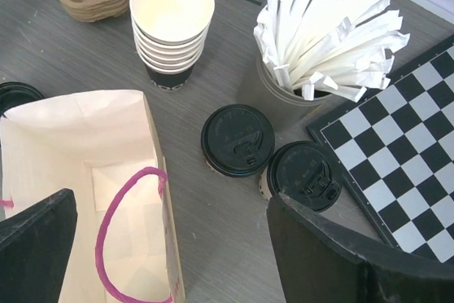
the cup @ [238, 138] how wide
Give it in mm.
87 millimetres
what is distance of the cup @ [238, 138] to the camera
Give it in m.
0.423 metres
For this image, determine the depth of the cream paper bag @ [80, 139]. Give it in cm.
35.6 centimetres
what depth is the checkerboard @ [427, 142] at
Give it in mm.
528 millimetres
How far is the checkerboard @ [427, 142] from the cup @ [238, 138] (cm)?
32.3 centimetres
